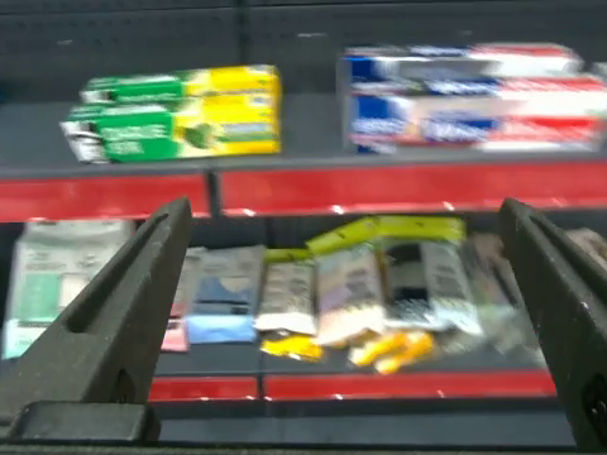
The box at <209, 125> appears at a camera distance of 37.2 centimeters.
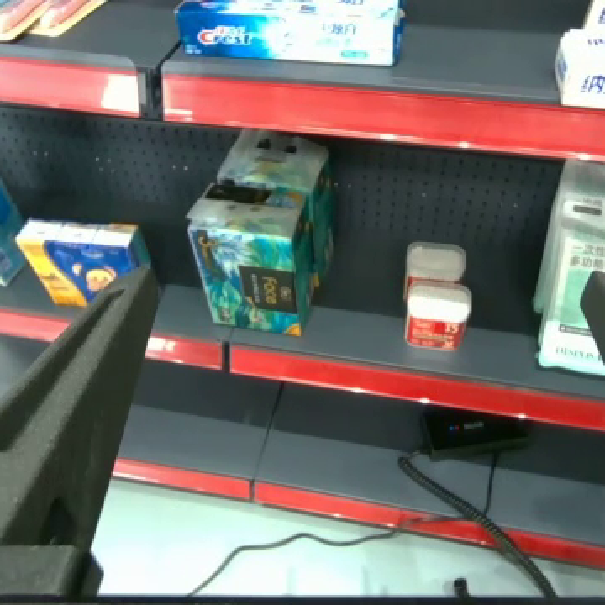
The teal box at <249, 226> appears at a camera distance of 63.6 centimeters.
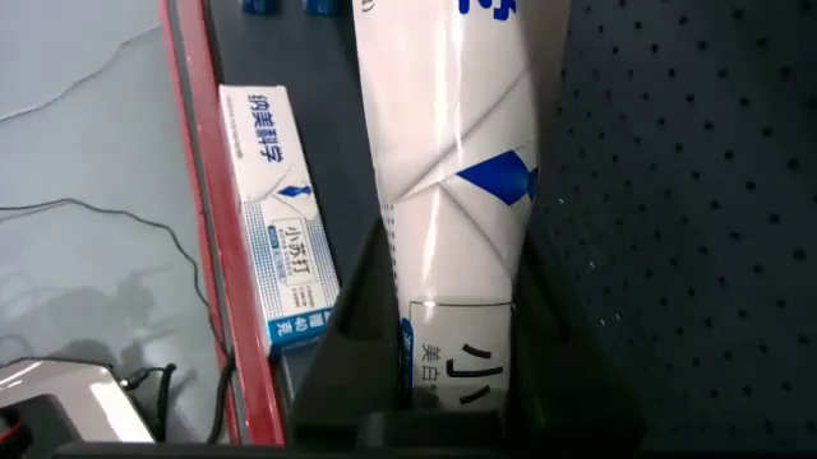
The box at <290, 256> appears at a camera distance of 31.0 centimeters.
